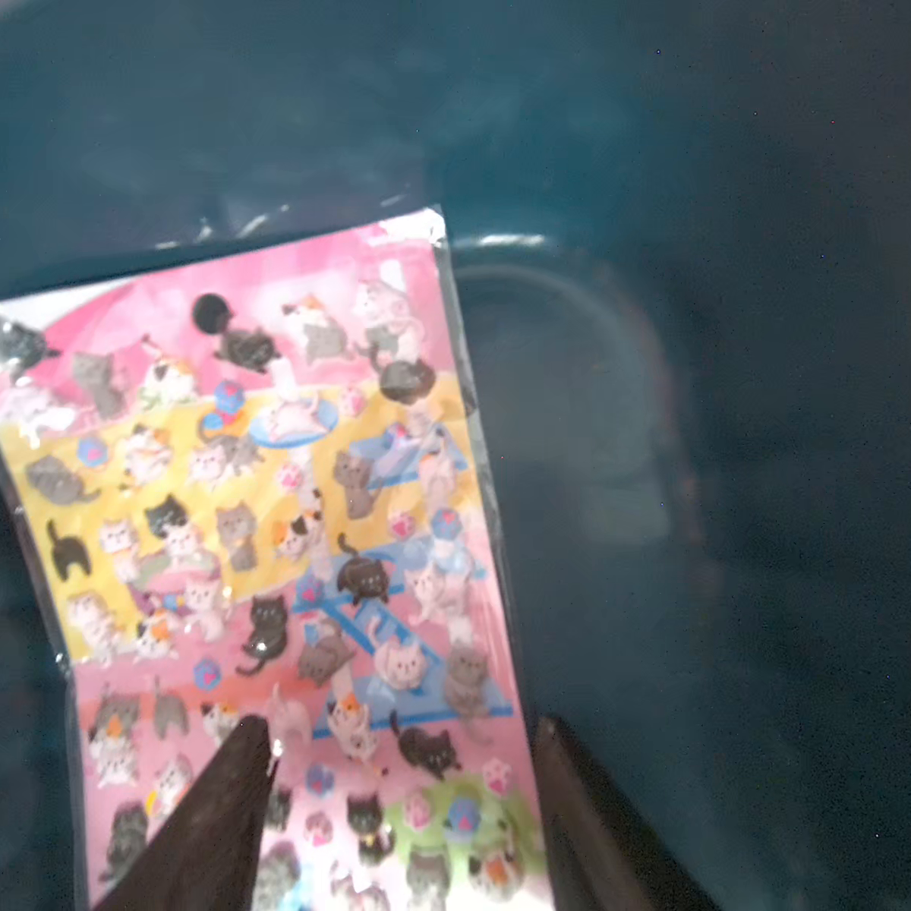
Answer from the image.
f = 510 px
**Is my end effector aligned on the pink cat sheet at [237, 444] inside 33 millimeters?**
no

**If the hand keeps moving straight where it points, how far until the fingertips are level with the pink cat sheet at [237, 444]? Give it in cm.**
3.9 centimeters

